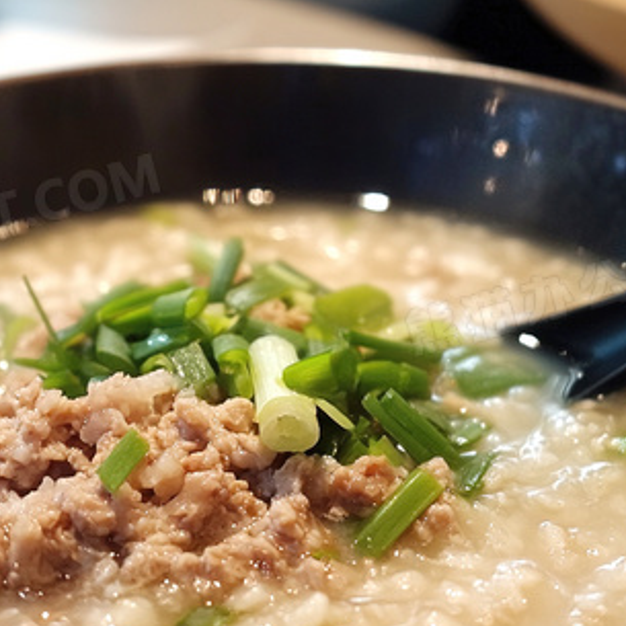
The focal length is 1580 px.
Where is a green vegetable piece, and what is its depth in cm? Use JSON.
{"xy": [280, 399], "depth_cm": 22.3}
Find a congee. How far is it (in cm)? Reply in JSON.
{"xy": [230, 489], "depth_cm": 21.7}
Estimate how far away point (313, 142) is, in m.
0.309
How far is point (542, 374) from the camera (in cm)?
25.9
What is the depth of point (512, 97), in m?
0.285
